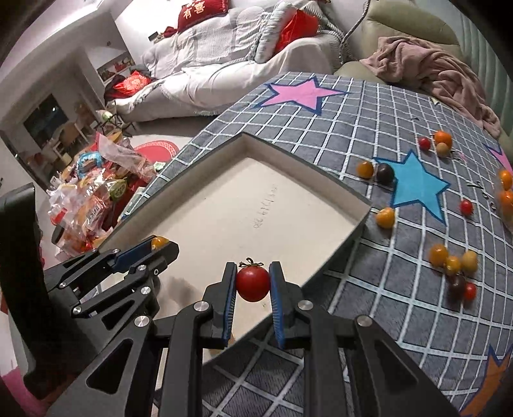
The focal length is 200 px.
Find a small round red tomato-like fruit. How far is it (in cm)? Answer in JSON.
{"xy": [252, 280], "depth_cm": 10.2}
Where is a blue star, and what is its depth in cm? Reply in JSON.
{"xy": [417, 186], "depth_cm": 18.7}
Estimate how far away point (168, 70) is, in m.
1.64
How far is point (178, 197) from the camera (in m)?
0.26
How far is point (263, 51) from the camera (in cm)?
81.2
